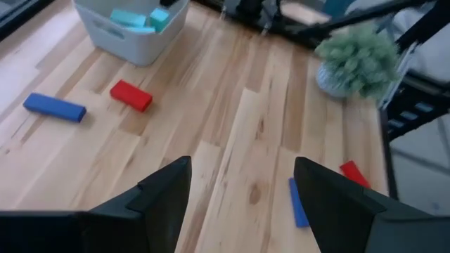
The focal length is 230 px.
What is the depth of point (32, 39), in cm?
39.2
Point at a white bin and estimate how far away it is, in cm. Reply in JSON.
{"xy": [138, 46], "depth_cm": 38.0}
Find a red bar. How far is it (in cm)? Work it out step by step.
Location: (124, 91)
Endpoints: (113, 87), (149, 104)
Size in pixels = sqrt((149 - 113)**2 + (104 - 87)**2) = 40 px
Actual size ~ 6.4 cm
Distance = focal length * actual size / size in pixels = 230 * 6.4 / 40 = 36.8 cm
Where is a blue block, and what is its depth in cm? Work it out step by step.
Location: (41, 104)
Endpoints: (52, 115), (57, 98)
Size in pixels = sqrt((57 - 52)**2 + (115 - 98)**2) = 18 px
Actual size ~ 2.7 cm
Distance = focal length * actual size / size in pixels = 230 * 2.7 / 18 = 34.5 cm
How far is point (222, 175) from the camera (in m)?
0.36
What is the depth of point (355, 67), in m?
0.41
